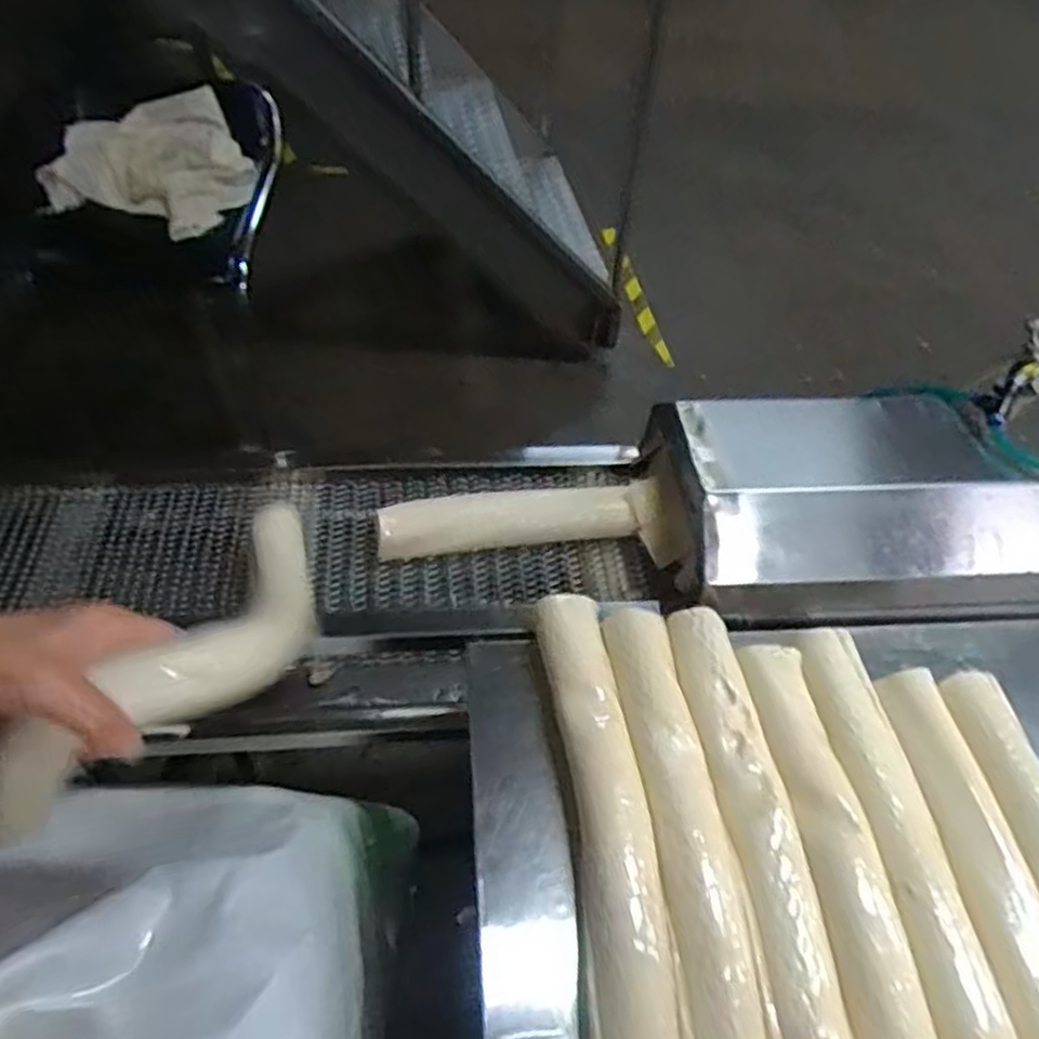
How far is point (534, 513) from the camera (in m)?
0.65
